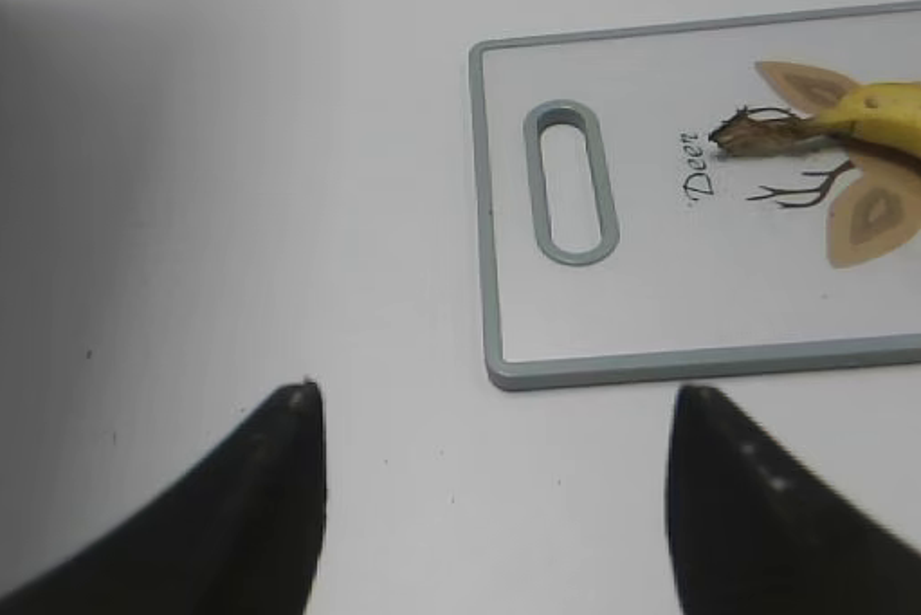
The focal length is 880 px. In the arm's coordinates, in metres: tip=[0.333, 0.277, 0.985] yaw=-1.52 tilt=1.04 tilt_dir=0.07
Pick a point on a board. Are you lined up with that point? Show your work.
Board: at (619, 334)
Spot straight below the gripper: below the image
Offset right in the image ~ 0.054 m
Offset up in the image ~ 0.156 m
Image right, in the arm's axes = (cos(yaw), sin(yaw)) = (cos(-1.52), sin(-1.52)) = (0.051, -0.999)
Image up, in the arm's axes = (-sin(yaw), cos(yaw)) = (0.999, 0.051)
Move = offset right * image right + offset up * image up = 0.054 * (0.051, -0.999) + 0.156 * (0.999, 0.051) = (0.159, -0.046) m
Goal = tip + move = (0.333, 0.277) + (0.159, -0.046) = (0.492, 0.231) m
Distance to move = sqrt(0.159**2 + (-0.046)**2) = 0.166 m
Lined up (within 0.02 m)? 0.166 >= 0.02, so no
